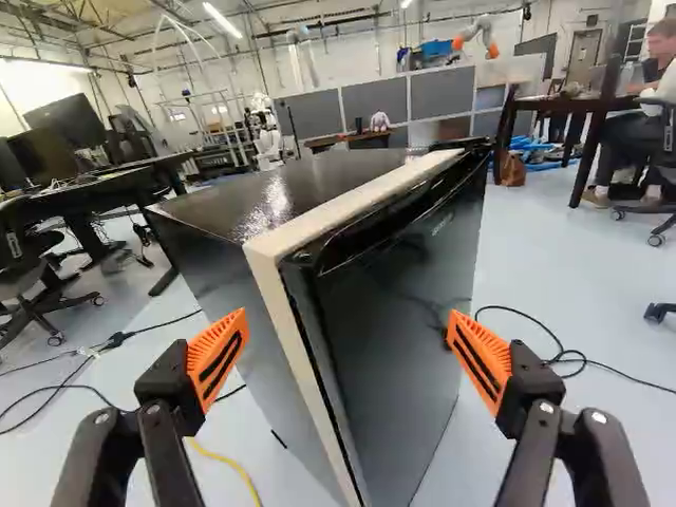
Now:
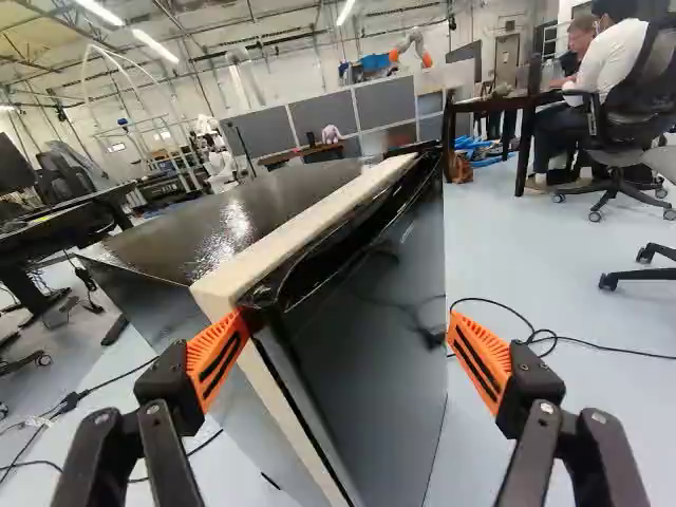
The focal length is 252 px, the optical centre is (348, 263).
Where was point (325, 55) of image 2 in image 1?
[385, 39]
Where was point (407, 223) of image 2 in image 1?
[440, 218]
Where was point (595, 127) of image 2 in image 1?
[671, 142]
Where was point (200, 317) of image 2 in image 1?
[245, 273]
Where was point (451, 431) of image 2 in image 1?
[456, 431]
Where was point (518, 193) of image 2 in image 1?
[572, 204]
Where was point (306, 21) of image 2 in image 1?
[371, 2]
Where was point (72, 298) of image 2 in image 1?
[127, 250]
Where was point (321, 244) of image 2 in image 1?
[357, 224]
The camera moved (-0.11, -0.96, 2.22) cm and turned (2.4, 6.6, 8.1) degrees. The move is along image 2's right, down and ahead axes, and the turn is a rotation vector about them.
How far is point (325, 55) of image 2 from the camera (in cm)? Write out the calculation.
Same point in image 1: (385, 39)
Lens distortion: small
Without the rotation = (385, 39) rotated by (-2.4, -6.6, -8.1) degrees = (325, 57)
Disparity in y = 57 - 55 = 2 px, too small to triangulate
Estimated depth ≈ 679.1 cm
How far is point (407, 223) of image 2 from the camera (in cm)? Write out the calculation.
Same point in image 1: (440, 218)
Lens distortion: small
Without the rotation = (440, 218) rotated by (-2.4, -6.6, -8.1) degrees = (402, 220)
Disparity in x = 402 - 407 = -5 px, too small to triangulate
Estimated depth ≈ 32.8 cm
